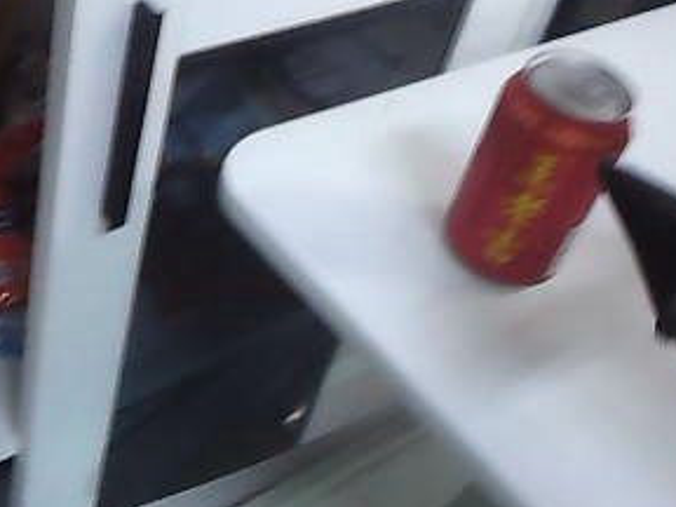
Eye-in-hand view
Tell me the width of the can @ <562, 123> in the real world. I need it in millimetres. 61 mm
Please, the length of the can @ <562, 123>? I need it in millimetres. 122 mm
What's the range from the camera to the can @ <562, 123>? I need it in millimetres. 485 mm
